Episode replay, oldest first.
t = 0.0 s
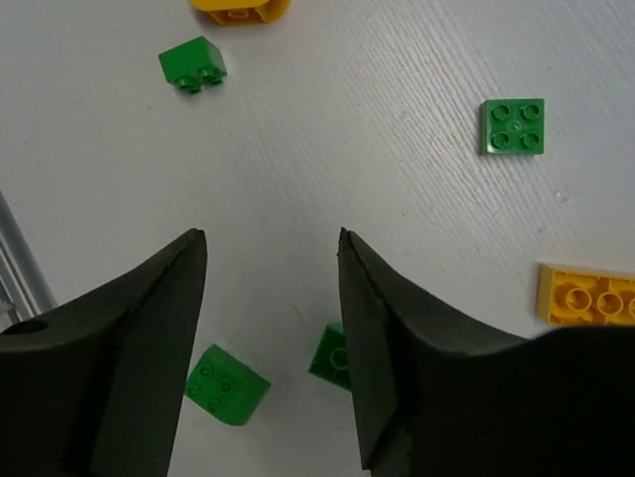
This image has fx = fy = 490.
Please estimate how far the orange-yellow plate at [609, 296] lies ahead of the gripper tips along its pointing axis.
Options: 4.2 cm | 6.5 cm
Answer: 4.2 cm
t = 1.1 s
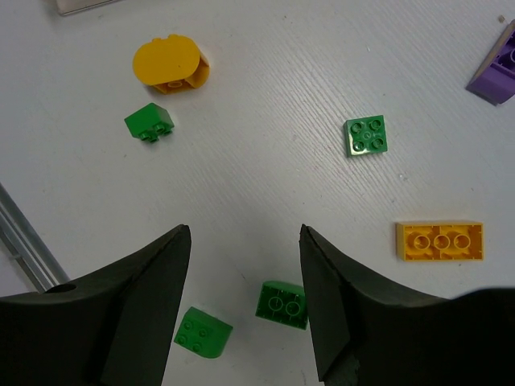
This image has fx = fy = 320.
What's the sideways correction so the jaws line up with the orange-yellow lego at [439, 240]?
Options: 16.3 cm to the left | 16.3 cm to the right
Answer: 16.3 cm to the right
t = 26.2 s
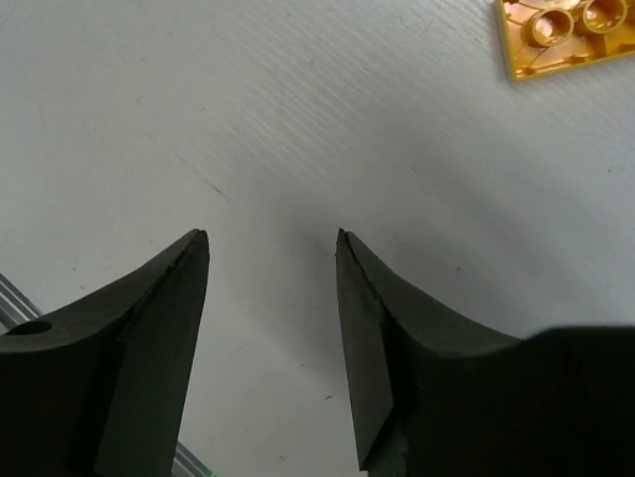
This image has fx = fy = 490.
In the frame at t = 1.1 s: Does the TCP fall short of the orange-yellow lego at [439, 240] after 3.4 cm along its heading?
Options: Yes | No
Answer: Yes
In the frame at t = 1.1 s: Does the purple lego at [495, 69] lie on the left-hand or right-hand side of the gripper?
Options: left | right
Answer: right
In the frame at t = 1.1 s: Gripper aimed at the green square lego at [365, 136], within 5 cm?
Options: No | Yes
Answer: No
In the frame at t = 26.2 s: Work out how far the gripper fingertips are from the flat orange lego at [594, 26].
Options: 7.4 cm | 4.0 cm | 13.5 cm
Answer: 13.5 cm
